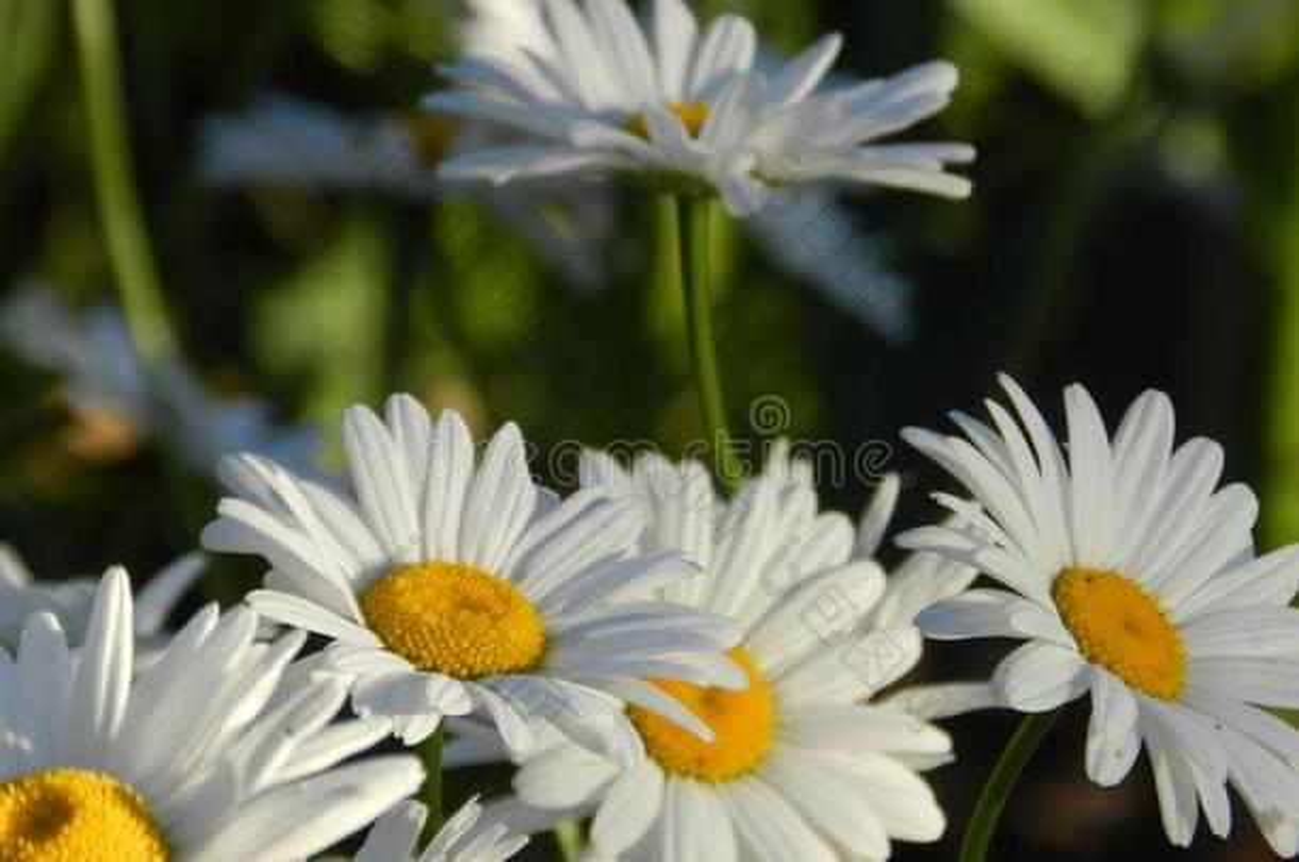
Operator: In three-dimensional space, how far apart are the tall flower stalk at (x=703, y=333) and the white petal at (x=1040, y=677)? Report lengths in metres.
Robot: 0.10
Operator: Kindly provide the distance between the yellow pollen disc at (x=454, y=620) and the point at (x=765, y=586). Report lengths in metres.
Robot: 0.06
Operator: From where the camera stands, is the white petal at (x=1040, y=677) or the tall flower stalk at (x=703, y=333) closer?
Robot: white petal
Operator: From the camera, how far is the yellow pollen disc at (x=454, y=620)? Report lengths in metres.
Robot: 0.39
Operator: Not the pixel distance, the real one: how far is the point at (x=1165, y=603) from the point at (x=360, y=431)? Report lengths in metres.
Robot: 0.11
